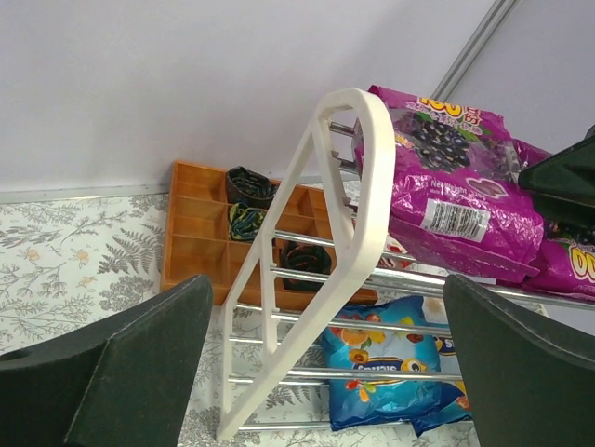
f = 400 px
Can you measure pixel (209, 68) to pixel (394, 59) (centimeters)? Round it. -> 37cm.
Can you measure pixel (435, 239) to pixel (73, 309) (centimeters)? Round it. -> 47cm.
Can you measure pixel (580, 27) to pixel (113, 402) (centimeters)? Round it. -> 90cm.
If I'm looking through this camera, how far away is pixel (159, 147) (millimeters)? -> 689mm.
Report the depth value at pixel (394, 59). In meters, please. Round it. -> 0.77m.
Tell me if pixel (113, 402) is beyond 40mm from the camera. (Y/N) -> Y.
